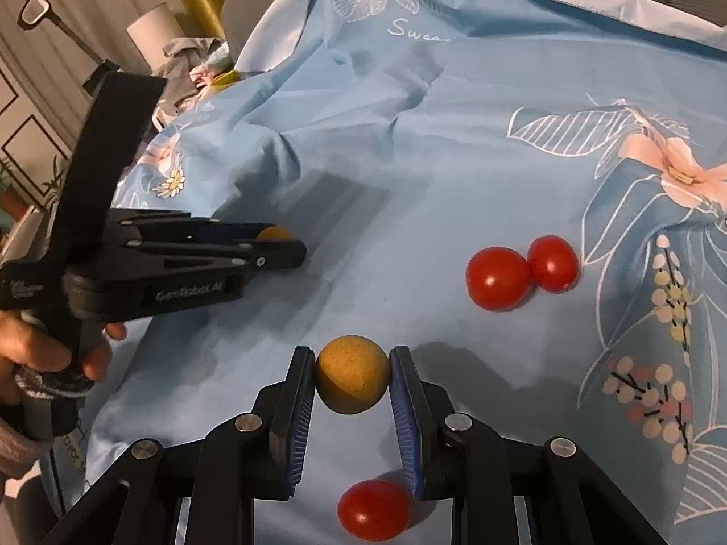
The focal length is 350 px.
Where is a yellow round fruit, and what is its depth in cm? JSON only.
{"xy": [352, 365], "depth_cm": 10.6}
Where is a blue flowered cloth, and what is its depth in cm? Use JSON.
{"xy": [440, 117], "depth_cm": 22.5}
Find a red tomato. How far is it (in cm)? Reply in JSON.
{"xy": [497, 275], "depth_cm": 14.8}
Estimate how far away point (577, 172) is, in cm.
18.0
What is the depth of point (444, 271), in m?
0.186
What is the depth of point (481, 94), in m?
0.264
